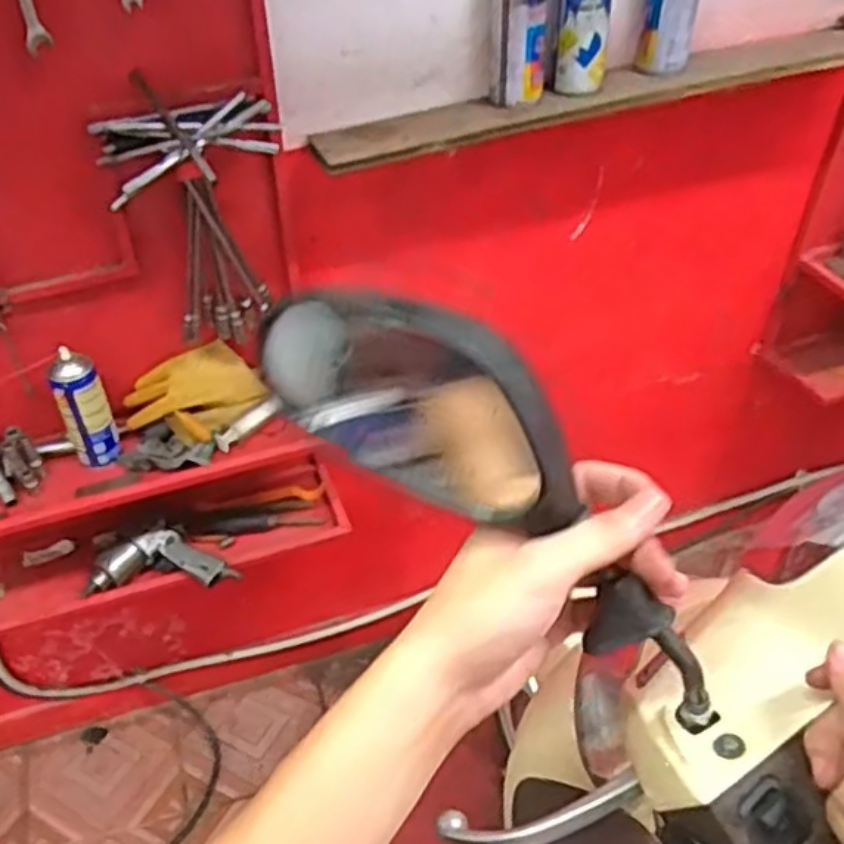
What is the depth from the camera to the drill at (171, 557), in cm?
131.6
